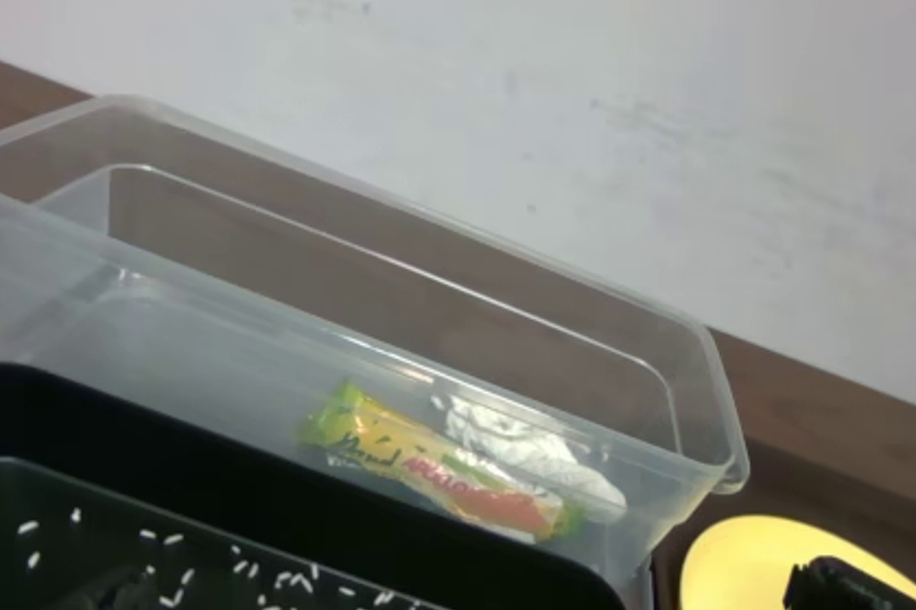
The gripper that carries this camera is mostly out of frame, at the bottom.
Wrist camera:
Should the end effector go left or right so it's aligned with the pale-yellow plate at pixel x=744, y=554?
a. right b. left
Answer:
a
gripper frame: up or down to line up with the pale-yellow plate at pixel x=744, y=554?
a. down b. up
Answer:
a
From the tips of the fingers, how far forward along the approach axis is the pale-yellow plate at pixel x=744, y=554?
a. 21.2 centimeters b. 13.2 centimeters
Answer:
a
